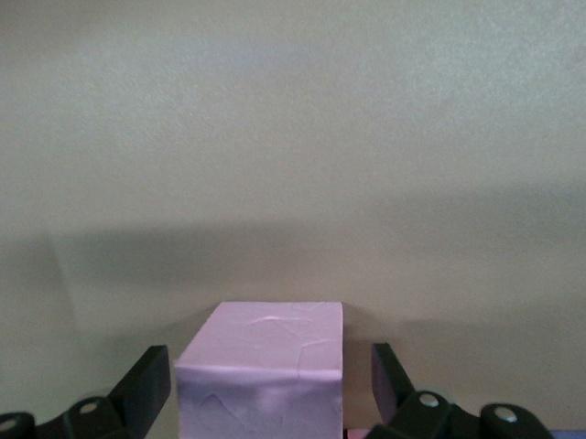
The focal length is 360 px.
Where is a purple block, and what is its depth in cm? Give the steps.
Pixel: (259, 370)
Edge pixels: (175, 370), (341, 370)
Apparent size = 341 - 175 = 166 px
True size ≈ 6.0 cm
Distance = focal length * true size / apparent size = 360 * 6.0 / 166 = 13.0 cm
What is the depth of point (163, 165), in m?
0.177
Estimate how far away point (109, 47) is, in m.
0.169
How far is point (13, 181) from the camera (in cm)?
18.7
